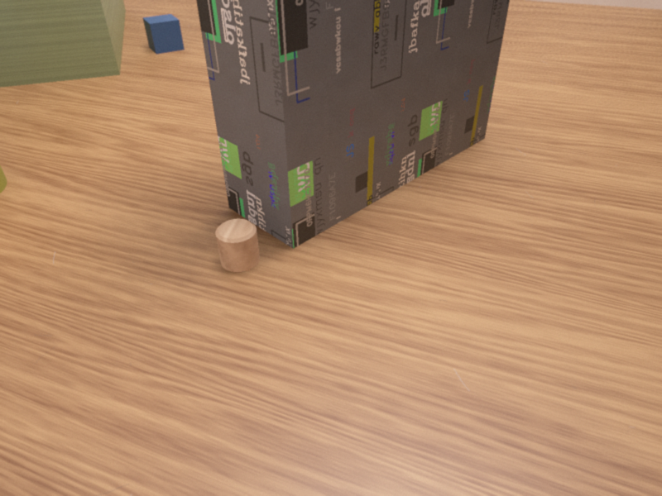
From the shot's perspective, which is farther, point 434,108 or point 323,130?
point 434,108

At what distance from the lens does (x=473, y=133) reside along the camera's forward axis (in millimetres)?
376

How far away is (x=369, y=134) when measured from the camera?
0.947ft

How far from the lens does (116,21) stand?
587 millimetres

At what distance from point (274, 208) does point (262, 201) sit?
0.010 metres

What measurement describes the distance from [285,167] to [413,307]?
9.3 cm

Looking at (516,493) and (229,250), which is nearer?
(516,493)

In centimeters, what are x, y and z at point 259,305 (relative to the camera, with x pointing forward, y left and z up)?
(24.9, 3.5, -2.8)

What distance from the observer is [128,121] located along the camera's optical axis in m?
0.428

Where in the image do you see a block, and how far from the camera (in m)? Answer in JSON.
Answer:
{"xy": [164, 33], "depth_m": 0.570}

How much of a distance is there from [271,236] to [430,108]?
12.8 cm

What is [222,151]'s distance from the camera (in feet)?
0.963

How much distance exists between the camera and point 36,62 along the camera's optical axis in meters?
0.495

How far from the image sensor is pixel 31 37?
482 mm

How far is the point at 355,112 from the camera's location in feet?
0.893

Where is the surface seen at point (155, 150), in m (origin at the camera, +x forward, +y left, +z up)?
(0.384, 0.131, 0.073)

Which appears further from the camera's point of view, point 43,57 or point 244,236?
point 43,57

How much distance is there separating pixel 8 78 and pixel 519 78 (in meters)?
0.494
